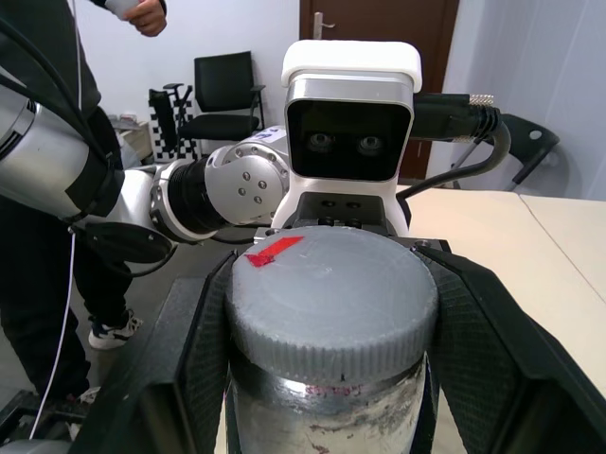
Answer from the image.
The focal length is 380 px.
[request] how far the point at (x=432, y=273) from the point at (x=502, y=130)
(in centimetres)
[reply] 7.9 centimetres
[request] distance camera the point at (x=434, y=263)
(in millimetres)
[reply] 91 millimetres
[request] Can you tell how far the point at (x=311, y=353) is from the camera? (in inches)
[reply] 2.6 inches
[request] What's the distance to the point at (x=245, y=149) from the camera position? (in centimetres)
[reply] 23.9 centimetres
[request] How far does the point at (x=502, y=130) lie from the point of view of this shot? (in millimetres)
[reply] 136 millimetres
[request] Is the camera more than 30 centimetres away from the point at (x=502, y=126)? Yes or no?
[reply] no
